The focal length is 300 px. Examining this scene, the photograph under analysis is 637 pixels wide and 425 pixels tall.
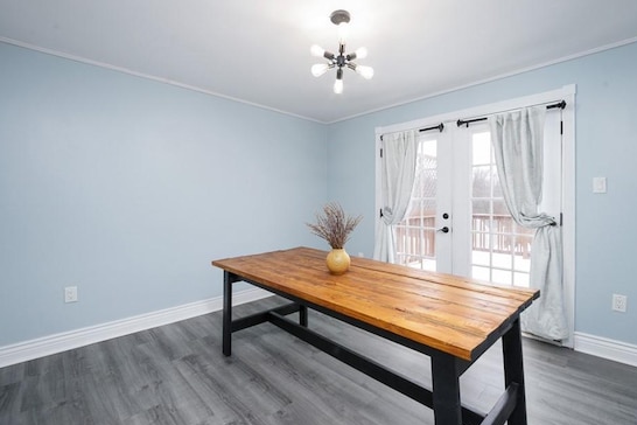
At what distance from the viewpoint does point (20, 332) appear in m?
2.46

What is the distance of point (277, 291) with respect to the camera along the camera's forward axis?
1850 millimetres

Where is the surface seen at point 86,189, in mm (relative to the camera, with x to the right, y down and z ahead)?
(-1992, -204, 2691)

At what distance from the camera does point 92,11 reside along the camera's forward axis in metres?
1.95

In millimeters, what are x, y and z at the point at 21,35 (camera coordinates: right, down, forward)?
(-2173, -1306, 2273)

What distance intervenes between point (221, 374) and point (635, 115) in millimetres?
3600

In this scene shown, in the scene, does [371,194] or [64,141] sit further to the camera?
[371,194]

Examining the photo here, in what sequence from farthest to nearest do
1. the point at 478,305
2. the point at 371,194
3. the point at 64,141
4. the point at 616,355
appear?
the point at 371,194 > the point at 64,141 > the point at 616,355 > the point at 478,305

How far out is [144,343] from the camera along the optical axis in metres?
2.71

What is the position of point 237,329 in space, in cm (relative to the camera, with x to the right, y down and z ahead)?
(-65, 95, 251)

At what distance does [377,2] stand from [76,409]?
120 inches

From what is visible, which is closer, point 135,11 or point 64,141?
point 135,11

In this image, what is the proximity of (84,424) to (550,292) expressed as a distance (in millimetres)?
3379

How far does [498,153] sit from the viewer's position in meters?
2.69

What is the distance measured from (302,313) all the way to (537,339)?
2.09m

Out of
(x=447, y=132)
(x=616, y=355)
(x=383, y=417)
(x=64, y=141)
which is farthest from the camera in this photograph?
(x=447, y=132)

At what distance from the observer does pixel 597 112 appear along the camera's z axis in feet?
7.24

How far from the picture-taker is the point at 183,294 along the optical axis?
3.27 meters

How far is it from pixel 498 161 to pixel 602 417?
1.95 metres

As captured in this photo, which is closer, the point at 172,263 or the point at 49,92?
the point at 49,92

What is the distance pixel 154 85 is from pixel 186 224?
4.69ft

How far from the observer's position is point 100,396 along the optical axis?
2.02 metres

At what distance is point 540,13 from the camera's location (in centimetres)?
179
